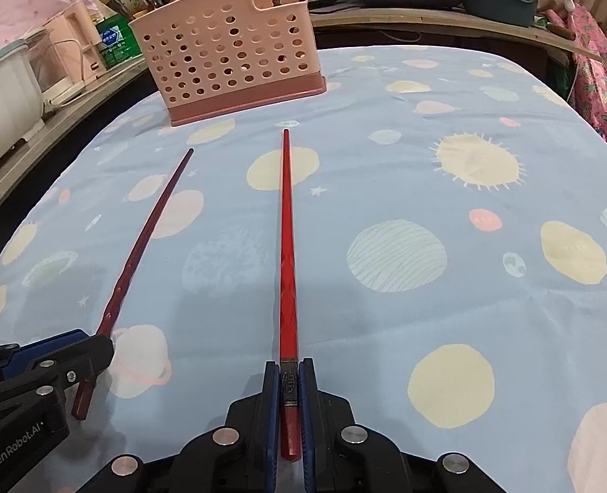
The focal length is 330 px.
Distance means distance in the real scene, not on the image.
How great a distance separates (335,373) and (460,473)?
0.071m

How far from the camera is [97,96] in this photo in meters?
0.446

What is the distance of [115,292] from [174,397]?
86 mm

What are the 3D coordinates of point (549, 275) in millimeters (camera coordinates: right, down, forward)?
(123, 9, 129)

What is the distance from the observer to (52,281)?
0.674 feet

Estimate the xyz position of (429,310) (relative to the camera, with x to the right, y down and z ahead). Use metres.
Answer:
(0.054, 0.026, 0.132)

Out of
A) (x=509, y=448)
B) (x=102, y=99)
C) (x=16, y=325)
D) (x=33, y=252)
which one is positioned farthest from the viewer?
(x=102, y=99)

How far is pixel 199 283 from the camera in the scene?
0.169 m

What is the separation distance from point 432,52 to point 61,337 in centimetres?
54.9

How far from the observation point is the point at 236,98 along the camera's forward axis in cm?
33.0

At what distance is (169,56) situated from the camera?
0.955ft

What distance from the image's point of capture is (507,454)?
0.084 metres

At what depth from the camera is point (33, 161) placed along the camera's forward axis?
0.337 metres

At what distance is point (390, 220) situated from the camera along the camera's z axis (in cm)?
17.4

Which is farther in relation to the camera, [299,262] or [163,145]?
[163,145]

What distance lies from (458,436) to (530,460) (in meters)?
0.033

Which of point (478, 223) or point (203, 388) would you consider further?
point (478, 223)

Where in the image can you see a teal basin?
(497,2)
